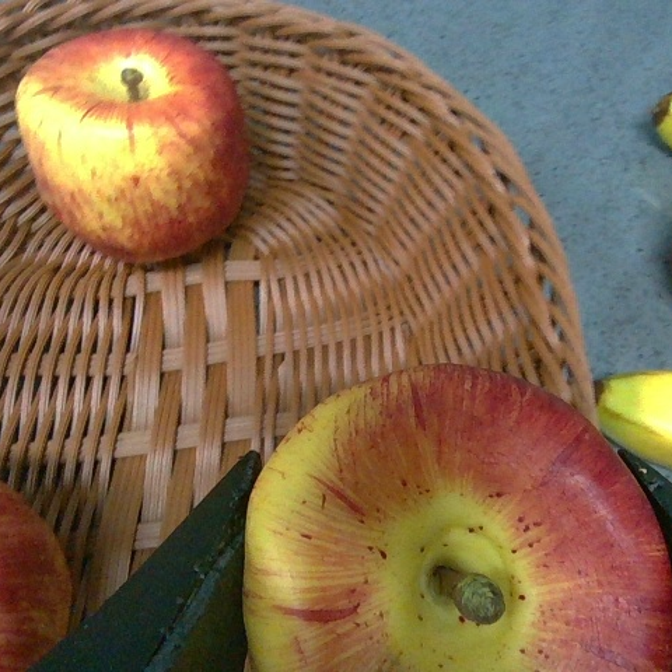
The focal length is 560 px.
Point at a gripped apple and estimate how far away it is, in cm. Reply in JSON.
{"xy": [448, 521], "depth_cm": 7.4}
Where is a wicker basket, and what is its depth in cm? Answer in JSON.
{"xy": [102, 384], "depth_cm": 19.6}
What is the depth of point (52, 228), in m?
0.219
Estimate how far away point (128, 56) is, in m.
0.170
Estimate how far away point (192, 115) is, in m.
0.166
